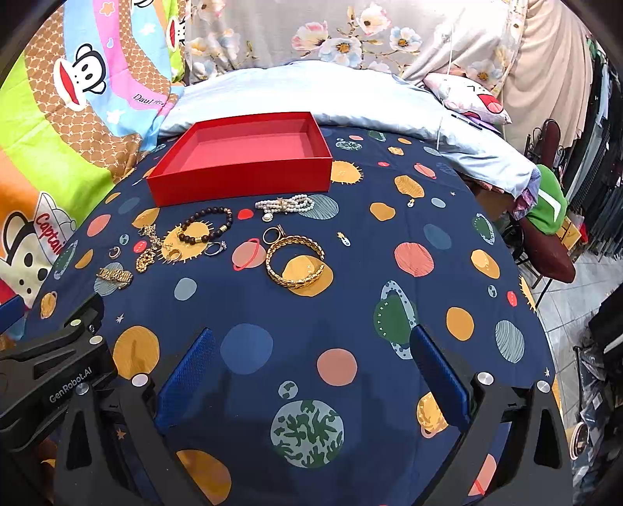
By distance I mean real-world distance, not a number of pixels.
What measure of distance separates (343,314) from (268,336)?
2.56 inches

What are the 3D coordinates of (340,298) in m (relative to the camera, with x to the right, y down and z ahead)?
(0.024, 0.032, 0.210)

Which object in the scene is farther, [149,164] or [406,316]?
[149,164]

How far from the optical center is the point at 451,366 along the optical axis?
76 mm

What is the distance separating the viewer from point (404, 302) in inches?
8.22

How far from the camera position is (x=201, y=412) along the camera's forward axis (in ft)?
0.457

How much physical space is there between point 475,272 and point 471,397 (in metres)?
0.226

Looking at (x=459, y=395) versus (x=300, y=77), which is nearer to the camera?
(x=459, y=395)

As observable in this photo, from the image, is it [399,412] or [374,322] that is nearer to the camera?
[399,412]

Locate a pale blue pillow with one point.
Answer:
[312, 97]

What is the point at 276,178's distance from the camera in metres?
0.282

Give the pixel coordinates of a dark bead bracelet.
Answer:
[206, 226]

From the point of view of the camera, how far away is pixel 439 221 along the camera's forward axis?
0.957 ft

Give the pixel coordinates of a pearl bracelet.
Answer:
[286, 205]

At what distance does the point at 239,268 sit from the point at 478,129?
95.2 centimetres

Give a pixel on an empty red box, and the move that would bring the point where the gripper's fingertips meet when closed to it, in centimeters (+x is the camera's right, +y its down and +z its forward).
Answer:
(241, 183), offset (-8.9, -13.4, 15.1)

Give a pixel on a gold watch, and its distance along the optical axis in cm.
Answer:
(115, 275), 20.2 cm

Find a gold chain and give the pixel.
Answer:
(150,249)

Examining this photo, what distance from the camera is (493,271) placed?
238 mm

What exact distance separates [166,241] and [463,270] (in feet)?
1.136

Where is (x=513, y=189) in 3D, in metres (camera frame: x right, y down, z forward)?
(0.604, -0.219, 0.518)

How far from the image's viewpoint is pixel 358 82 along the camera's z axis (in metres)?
0.843

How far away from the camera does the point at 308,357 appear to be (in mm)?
175
